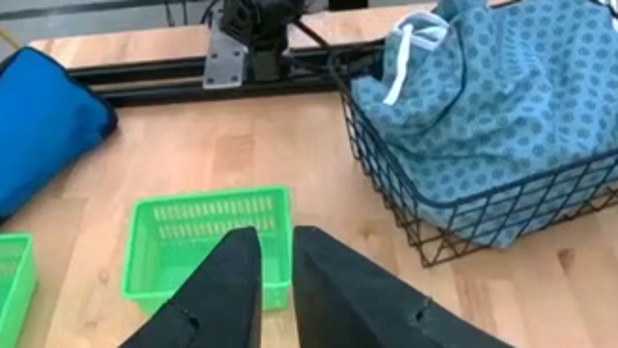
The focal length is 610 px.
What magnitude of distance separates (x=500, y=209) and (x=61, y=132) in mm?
476

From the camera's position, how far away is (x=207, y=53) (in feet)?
2.679

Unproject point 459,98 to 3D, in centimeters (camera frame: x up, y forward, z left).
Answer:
(6.6, 54.9, -12.7)

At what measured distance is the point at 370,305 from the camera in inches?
3.01

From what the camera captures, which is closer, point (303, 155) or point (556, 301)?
point (556, 301)

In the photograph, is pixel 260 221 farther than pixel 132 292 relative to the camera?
Yes

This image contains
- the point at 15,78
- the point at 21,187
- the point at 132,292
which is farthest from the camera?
the point at 15,78

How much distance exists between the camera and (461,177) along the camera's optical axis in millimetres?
572

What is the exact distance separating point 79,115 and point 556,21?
0.523 m

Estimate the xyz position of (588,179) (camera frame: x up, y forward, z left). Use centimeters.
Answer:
(-0.4, 56.9, -23.9)

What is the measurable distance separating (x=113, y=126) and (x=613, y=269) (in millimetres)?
550

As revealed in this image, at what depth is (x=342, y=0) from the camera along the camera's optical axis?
92.4 centimetres

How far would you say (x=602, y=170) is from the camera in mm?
567

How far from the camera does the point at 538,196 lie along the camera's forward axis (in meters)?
0.558

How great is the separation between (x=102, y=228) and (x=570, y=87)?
0.476 metres

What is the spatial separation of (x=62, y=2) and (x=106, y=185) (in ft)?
7.580

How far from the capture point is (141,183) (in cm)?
68.5

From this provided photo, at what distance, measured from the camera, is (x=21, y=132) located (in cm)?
65.9

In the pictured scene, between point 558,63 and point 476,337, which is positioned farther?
point 558,63

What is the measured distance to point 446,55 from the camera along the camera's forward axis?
0.554 metres

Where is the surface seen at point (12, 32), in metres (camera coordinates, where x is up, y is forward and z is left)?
(0.624, 2.510, 1.315)

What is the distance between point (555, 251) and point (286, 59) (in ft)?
1.207

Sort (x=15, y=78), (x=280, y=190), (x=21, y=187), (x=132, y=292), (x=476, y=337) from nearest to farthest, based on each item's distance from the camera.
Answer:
(x=476, y=337) < (x=132, y=292) < (x=280, y=190) < (x=21, y=187) < (x=15, y=78)
